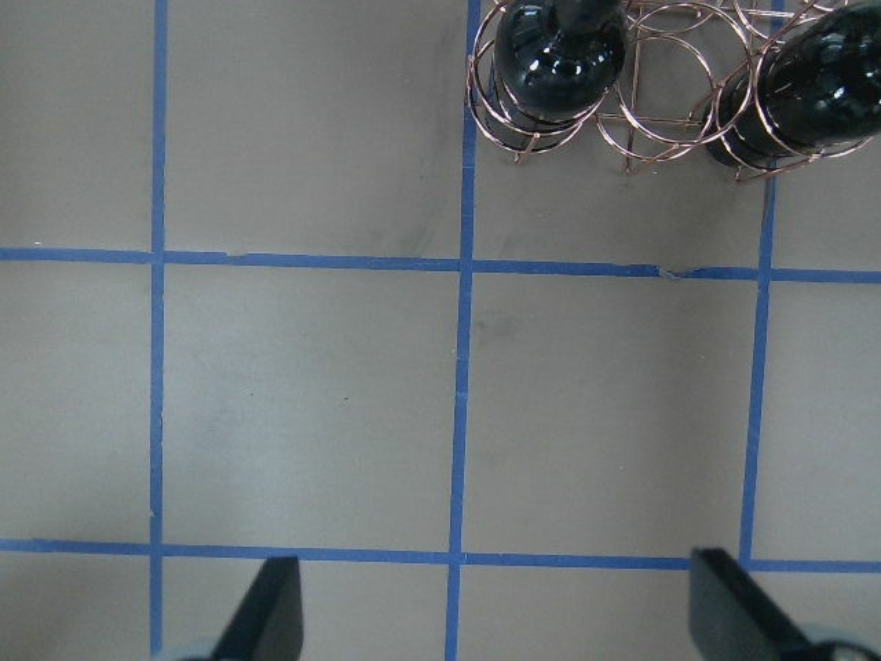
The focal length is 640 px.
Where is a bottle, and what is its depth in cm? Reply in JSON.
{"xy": [560, 48], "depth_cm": 31.4}
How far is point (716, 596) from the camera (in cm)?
13.1
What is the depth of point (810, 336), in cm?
50.9
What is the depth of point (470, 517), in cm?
51.9
